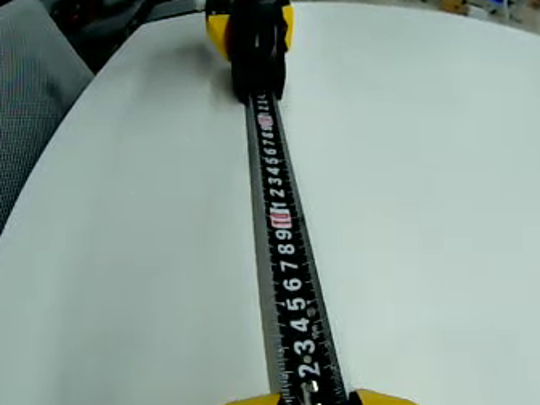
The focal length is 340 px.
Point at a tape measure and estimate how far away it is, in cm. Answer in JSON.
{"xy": [299, 338], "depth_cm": 13.6}
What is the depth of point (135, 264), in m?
0.159
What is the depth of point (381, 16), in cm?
52.6
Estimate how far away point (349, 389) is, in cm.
12.5
